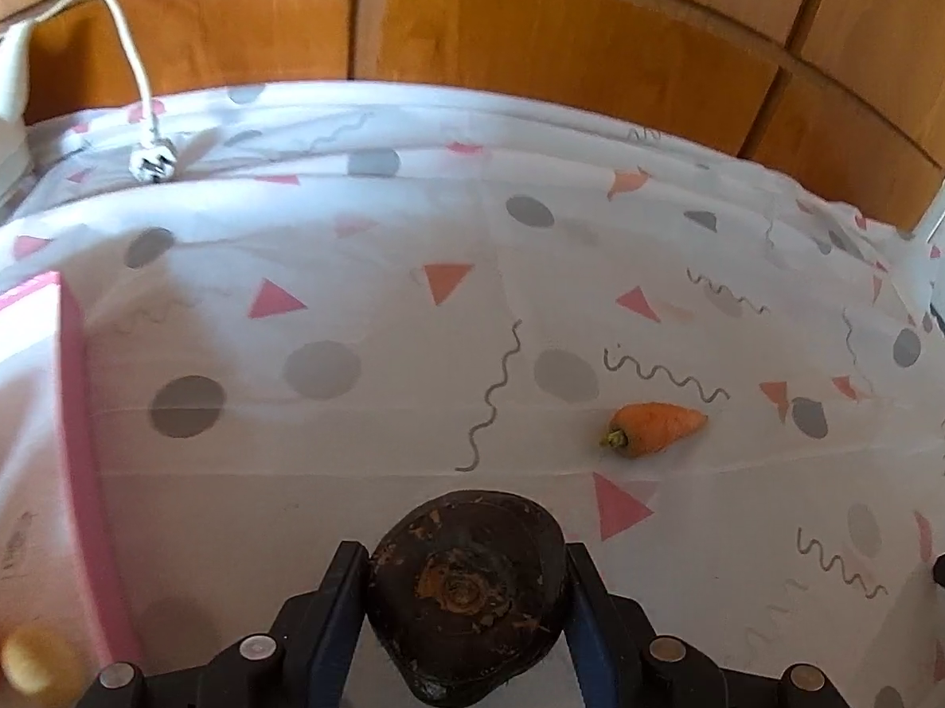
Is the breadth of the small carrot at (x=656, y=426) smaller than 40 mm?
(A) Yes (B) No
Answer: A
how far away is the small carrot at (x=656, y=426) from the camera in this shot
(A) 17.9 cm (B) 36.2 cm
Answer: A
